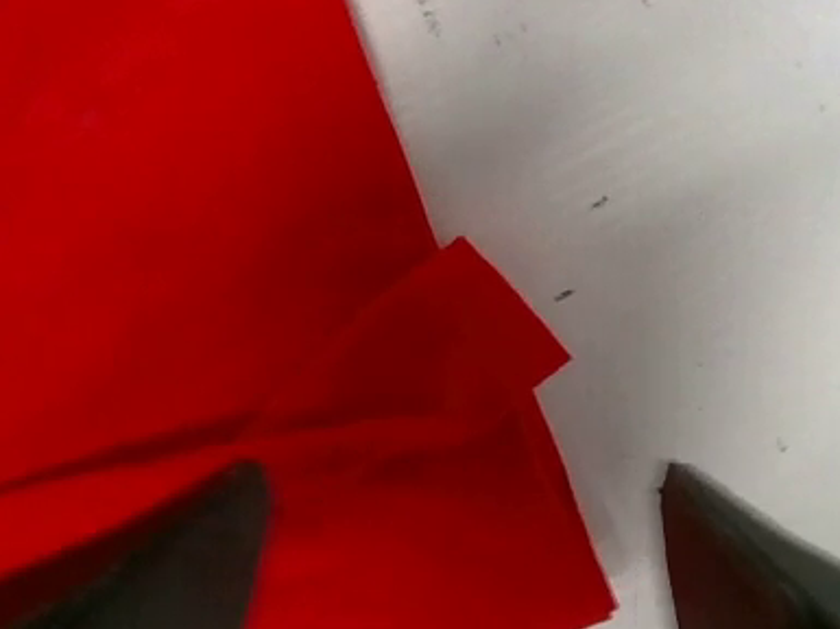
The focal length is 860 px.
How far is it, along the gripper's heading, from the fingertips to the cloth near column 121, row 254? About 4.9 centimeters along the axis.
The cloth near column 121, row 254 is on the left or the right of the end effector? The answer is left.
